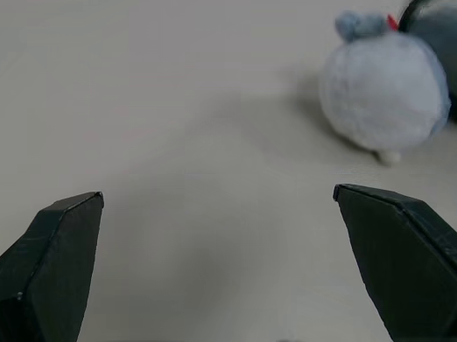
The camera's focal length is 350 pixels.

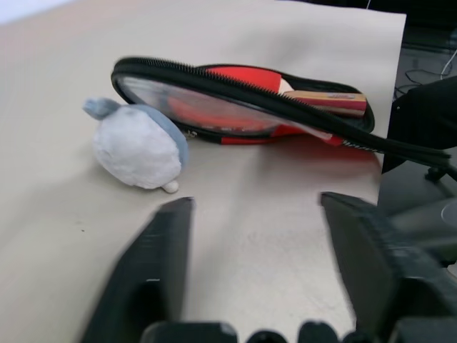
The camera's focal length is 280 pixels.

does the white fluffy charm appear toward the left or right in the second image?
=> Left.
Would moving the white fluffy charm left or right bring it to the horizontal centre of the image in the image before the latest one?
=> Left.
